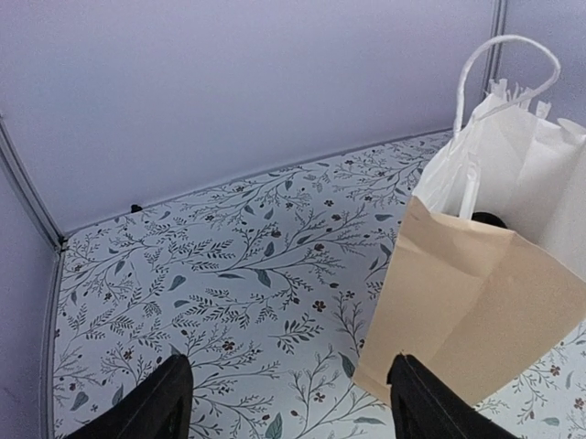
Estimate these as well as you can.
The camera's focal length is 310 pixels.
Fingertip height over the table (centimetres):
25.3
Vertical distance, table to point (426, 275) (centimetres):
22.2
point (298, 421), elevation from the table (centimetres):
0.0
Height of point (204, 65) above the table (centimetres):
23.6
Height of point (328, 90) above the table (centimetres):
14.3
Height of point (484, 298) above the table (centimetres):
22.7
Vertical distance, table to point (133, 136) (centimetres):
14.1
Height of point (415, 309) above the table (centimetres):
18.9
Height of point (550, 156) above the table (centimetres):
23.7
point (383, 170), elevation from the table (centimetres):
0.0
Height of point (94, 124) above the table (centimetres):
18.6
